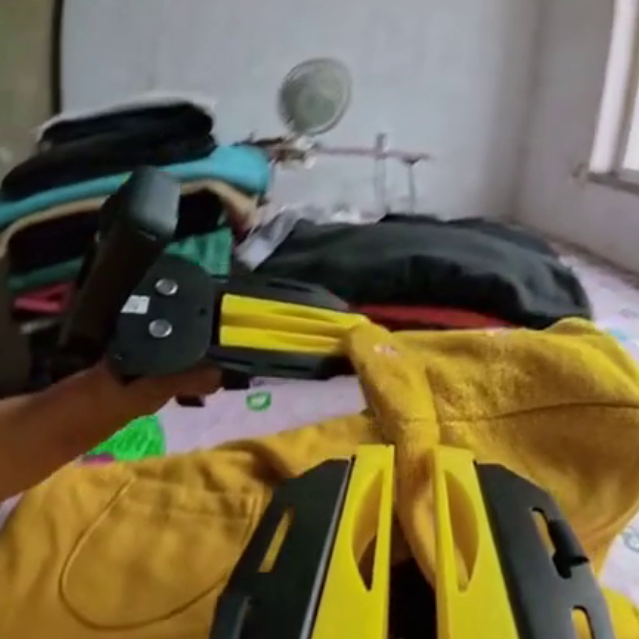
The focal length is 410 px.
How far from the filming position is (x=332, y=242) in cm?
76.5

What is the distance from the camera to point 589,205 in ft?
6.057

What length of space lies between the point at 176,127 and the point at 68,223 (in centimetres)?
21.9

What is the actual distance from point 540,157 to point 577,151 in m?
0.260

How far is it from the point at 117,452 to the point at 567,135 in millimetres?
2432

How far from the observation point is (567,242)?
6.540 ft

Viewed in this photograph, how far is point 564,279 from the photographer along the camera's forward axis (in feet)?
2.254

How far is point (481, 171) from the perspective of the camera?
2245mm

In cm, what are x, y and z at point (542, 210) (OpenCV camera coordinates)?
(121.7, -68.9, 215.6)

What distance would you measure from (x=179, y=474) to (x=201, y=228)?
1.363 ft

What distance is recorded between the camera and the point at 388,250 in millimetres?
710

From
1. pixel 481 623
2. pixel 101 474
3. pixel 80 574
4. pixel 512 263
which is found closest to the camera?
pixel 481 623

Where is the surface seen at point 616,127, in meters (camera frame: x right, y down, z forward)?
(1.430, -1.118, 1.745)

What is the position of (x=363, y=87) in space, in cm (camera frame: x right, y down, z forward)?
(16.3, -113.1, 191.4)

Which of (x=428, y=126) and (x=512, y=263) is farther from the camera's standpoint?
(x=428, y=126)

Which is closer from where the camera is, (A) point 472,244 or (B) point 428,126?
(A) point 472,244

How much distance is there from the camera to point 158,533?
0.389 m

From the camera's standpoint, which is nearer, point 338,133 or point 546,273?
point 546,273

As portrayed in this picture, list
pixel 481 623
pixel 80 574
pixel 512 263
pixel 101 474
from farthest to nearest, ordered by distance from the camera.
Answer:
pixel 512 263 → pixel 101 474 → pixel 80 574 → pixel 481 623

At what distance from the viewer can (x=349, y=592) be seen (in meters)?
0.064

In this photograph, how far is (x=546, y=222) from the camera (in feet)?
6.997

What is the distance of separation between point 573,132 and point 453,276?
1.922 metres

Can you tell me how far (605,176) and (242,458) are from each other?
2.152m
